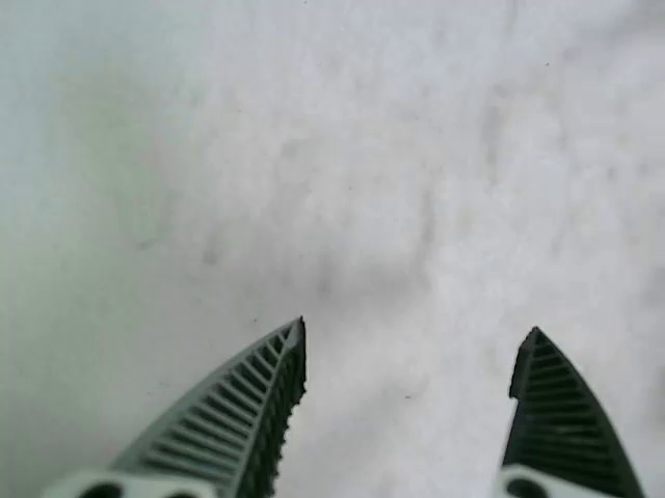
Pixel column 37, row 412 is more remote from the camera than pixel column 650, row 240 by 27mm.
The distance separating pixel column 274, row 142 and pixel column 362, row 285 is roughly 62mm.
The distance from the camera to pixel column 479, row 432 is 156mm.
